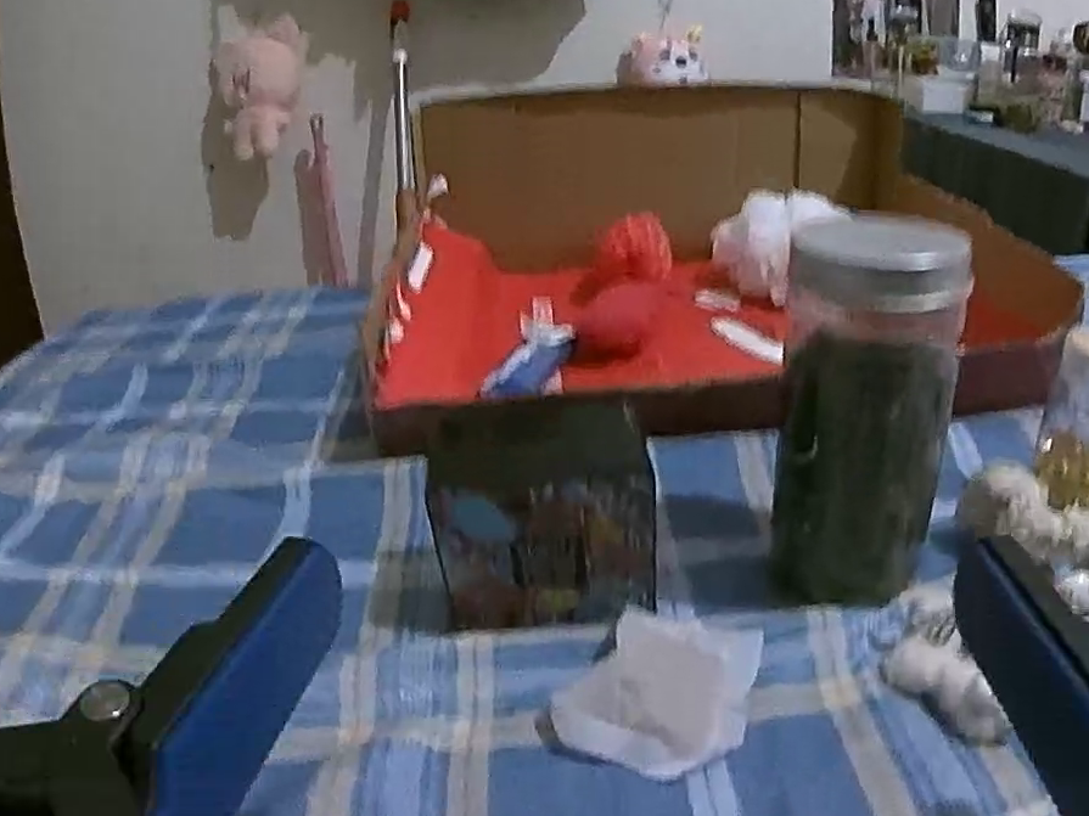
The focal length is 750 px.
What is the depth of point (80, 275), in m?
1.288
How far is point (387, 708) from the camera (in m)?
0.199
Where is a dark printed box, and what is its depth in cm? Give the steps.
Pixel: (542, 521)
Endpoints: (429, 521), (657, 503)
Span in the image = √((657 − 429)² + (521 − 503)²) = 229 px
Actual span ≈ 6.9 cm
Depth = focal length × actual span / span in the image = 750 × 6.9 / 229 = 22.6 cm
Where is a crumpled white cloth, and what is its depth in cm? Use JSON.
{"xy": [657, 691], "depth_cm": 19.8}
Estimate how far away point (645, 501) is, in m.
0.221
